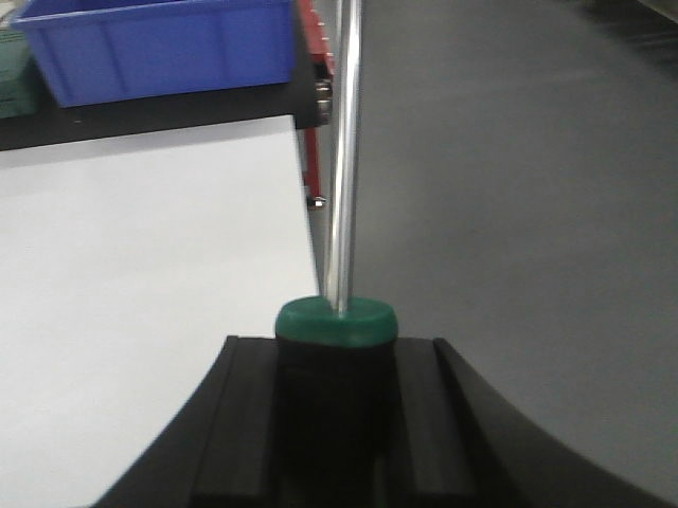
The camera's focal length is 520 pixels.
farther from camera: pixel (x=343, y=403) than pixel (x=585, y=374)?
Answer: nope
